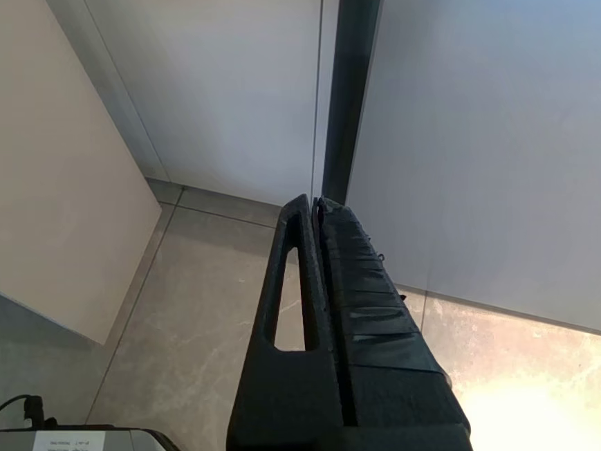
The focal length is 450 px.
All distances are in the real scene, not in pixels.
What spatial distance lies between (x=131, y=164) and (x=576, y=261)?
2.275 ft

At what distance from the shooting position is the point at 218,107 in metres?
0.636

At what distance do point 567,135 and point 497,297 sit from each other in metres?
0.449

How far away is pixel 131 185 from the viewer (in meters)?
0.746

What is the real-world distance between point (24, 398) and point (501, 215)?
2.787ft

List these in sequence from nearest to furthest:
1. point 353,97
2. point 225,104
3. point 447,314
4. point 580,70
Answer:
point 580,70, point 353,97, point 225,104, point 447,314

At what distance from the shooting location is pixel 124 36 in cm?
54.9

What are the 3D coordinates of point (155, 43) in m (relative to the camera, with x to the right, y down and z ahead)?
(-0.182, -0.228, 0.549)

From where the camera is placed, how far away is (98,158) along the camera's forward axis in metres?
0.635

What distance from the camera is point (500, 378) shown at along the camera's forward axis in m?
0.834

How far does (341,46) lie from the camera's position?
1.610 ft

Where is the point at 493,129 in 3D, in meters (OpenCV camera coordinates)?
(0.186, -0.093, 0.437)

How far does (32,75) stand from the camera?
474 mm

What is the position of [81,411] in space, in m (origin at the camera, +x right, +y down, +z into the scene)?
(-0.398, 0.336, 0.775)

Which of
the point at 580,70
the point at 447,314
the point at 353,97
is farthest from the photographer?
the point at 447,314

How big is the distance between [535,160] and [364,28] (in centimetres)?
22.3

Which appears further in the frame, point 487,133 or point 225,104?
point 225,104

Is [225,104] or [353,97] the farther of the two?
[225,104]

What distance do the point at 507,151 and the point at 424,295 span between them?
1.529 ft

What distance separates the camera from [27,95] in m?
0.472

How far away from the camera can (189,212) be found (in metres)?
0.929

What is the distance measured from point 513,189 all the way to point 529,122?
0.116 metres
